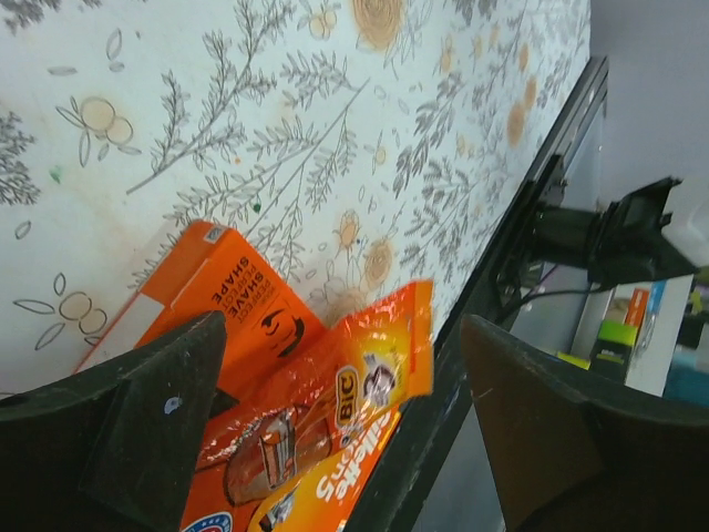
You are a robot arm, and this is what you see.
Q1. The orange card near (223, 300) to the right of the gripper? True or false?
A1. False.

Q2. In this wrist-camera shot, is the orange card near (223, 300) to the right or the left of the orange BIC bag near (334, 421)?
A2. left

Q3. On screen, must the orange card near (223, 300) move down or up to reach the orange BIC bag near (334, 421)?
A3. down

